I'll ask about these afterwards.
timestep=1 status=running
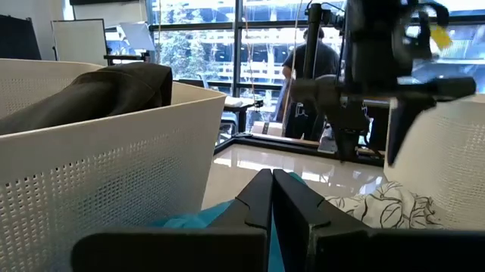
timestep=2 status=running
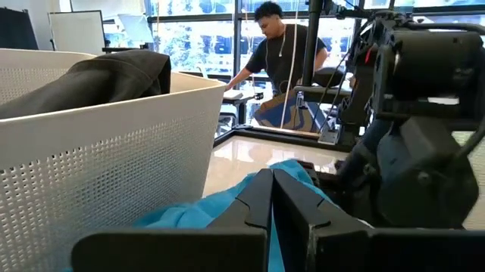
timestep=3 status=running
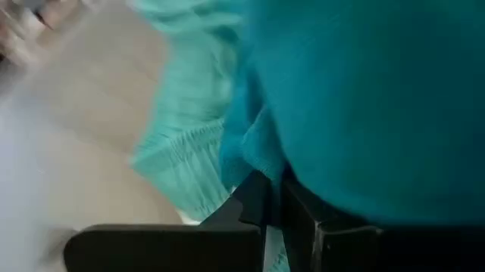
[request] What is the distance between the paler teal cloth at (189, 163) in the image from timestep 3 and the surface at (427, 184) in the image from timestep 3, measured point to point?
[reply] My estimate is 11.5 centimeters.
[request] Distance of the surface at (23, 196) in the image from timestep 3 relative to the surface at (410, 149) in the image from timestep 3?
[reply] Around 20.5 centimeters, point to point.
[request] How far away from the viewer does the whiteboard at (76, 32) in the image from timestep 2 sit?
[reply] I'd estimate 323.8 centimeters.
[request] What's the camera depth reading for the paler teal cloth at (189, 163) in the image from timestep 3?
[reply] Depth: 14.7 centimeters.
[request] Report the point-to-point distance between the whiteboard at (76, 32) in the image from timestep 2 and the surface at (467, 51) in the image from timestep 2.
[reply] Somewhere around 412.4 centimeters.
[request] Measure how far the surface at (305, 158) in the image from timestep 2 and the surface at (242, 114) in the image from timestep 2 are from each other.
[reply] Straight line: 197.4 centimeters.
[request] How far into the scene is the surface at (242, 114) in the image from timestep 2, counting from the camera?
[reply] It's 262.8 centimeters away.
